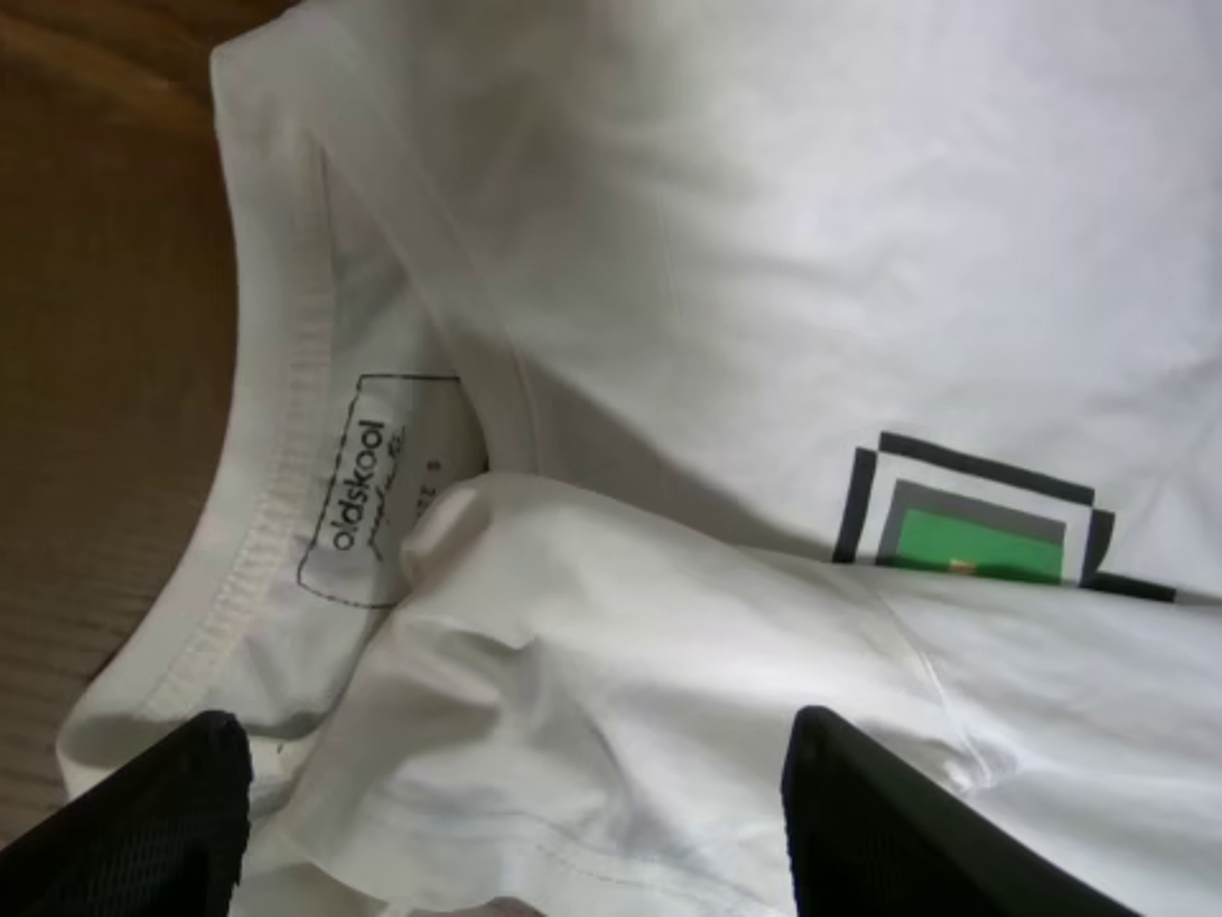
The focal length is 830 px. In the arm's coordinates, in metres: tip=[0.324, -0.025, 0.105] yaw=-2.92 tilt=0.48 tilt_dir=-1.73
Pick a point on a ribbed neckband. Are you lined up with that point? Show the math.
Ribbed neckband: at (253, 459)
Going straight down, the gripper lands at: (413, 605)
Gap right in the picture ≈ -0.037 m
Gap up in the picture ≈ 0.032 m
Picture right, in the arm's axes = (cos(yaw), sin(yaw)) = (cos(-2.92), sin(-2.92)) = (-0.976, -0.220)
Picture up, in the arm's axes = (-sin(yaw), cos(yaw)) = (0.220, -0.976)
Move = gap right * picture right + gap up * picture up = -0.037 * (-0.976, -0.220) + 0.032 * (0.220, -0.976) = (0.043, -0.023) m
Target = tip + move = (0.324, -0.025) + (0.043, -0.023) = (0.367, -0.048) m
Distance to move = sqrt(0.043^2 + (-0.023)^2) = 0.049 m
Lined up (within 0.02 m)? 0.049 >= 0.02, so no
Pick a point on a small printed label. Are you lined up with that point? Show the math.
Small printed label: at (362, 485)
Going straight down, the gripper lands at: (413, 605)
Gap right in the picture ≈ -0.011 m
Gap up in the picture ≈ 0.026 m
Picture right, in the arm's axes = (cos(yaw), sin(yaw)) = (cos(-2.92), sin(-2.92)) = (-0.976, -0.220)
Picture up, in the arm's axes = (-sin(yaw), cos(yaw)) = (0.220, -0.976)
Move = gap right * picture right + gap up * picture up = -0.011 * (-0.976, -0.220) + 0.026 * (0.220, -0.976) = (0.016, -0.023) m
Target = tip + move = (0.324, -0.025) + (0.016, -0.023) = (0.340, -0.048) m
Distance to move = sqrt(0.016^2 + (-0.023)^2) = 0.028 m
Lined up (within 0.02 m)? 0.028 >= 0.02, so no
